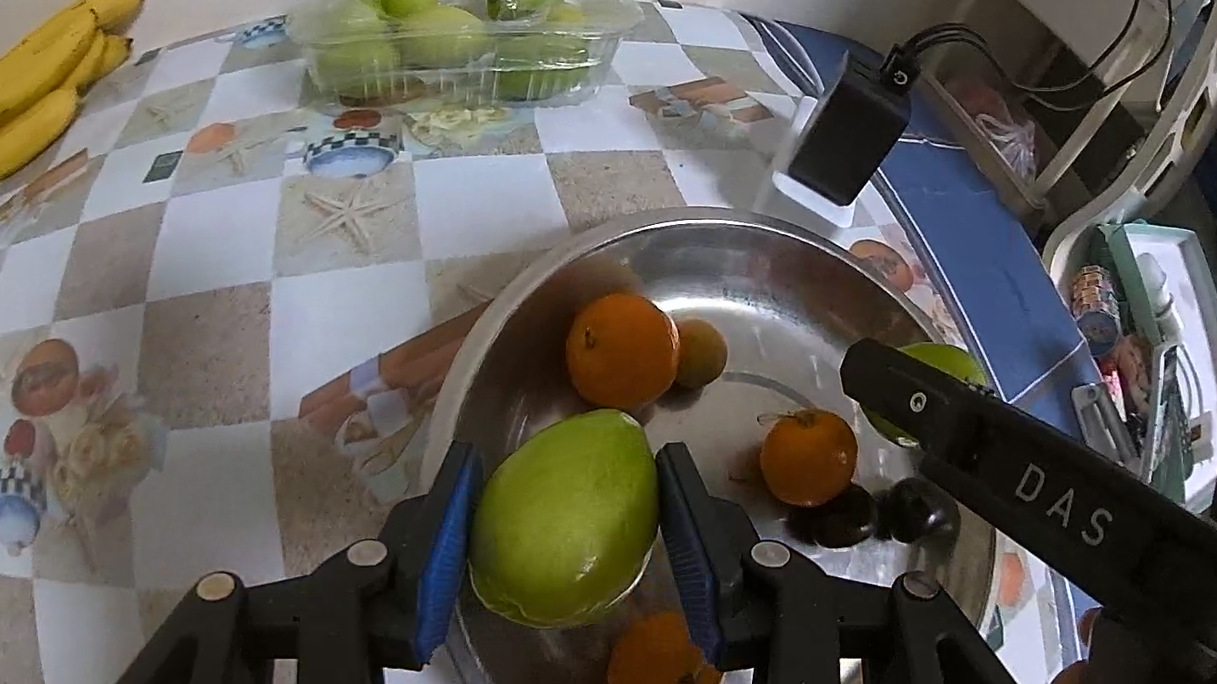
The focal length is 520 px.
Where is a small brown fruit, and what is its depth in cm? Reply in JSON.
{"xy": [701, 353], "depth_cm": 18.7}
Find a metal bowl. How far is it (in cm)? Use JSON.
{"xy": [731, 254], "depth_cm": 21.2}
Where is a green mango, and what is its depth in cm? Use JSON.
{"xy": [566, 520], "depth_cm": 9.4}
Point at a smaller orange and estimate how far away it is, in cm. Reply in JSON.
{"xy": [810, 456], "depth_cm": 16.0}
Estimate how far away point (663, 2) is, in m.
0.372
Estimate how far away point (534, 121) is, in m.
0.267
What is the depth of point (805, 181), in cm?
23.3
